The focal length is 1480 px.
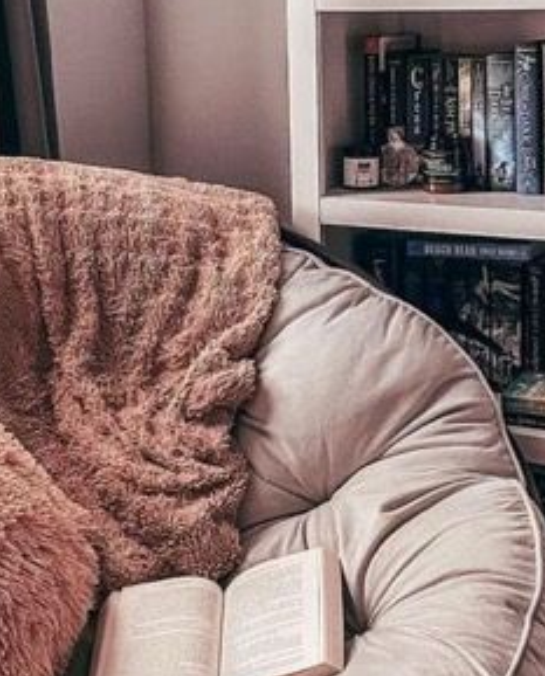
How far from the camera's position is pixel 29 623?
169 cm

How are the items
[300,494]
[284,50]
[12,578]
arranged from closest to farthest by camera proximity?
[12,578] < [300,494] < [284,50]

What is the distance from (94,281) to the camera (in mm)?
2101

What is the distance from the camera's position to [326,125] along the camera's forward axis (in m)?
2.33

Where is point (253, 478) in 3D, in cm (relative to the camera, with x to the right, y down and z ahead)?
(-2, 19, 207)

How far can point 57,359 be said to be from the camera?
207 centimetres

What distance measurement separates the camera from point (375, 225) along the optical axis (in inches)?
90.1

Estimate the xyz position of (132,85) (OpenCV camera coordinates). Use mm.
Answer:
(-271, -487, 2836)

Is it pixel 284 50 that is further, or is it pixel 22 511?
pixel 284 50

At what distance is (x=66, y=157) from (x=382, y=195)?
0.68 meters

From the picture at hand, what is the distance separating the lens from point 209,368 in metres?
2.06

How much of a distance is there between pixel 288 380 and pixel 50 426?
33 cm

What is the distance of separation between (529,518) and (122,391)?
0.58 m

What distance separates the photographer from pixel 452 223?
221cm

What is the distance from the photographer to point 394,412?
2050 millimetres

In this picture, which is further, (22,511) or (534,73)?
(534,73)

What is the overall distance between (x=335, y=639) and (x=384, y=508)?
232 mm

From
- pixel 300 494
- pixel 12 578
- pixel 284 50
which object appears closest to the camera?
pixel 12 578

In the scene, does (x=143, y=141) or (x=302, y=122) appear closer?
(x=302, y=122)

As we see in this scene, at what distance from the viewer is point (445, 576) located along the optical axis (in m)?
1.83

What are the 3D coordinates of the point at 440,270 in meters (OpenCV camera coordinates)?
(0.27, -0.11, 2.40)

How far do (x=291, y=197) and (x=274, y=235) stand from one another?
426 millimetres

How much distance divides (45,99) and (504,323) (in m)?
0.83
